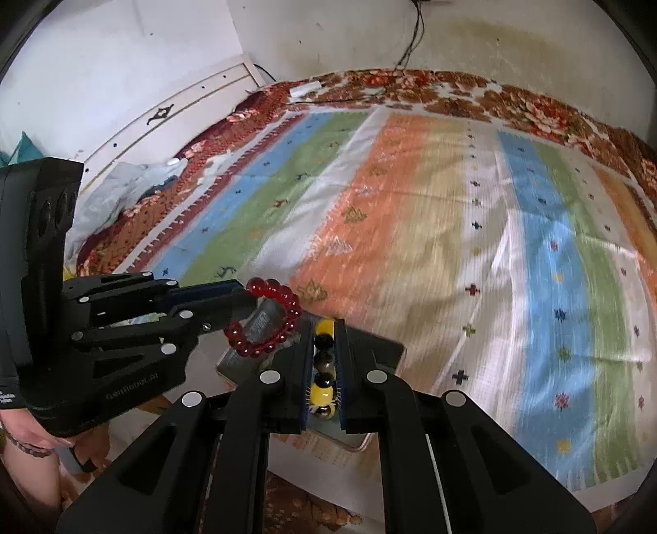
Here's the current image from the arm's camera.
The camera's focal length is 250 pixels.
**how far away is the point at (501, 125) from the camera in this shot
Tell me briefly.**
21 inches.

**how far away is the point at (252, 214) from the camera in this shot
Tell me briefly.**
17 inches.

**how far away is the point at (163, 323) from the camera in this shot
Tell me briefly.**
4 inches.

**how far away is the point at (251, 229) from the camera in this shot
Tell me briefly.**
16 inches.

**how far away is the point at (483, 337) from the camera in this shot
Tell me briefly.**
9 inches.

